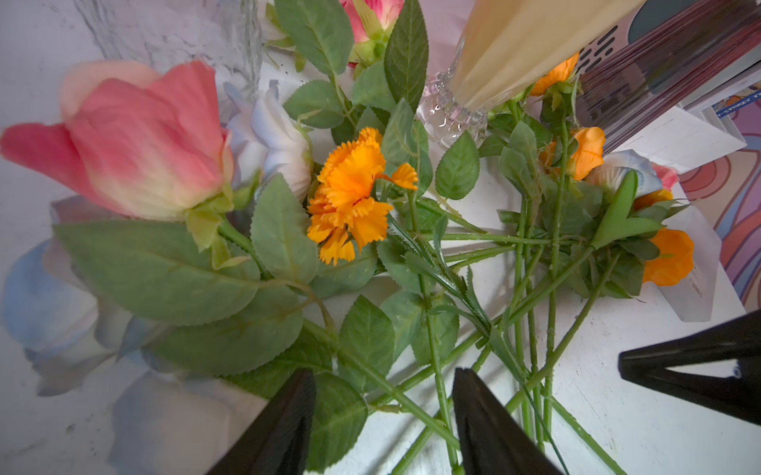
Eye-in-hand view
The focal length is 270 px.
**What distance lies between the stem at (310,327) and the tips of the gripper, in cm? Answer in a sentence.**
From the end effector fingertips to the stem at (310,327) it is 5.7 centimetres.

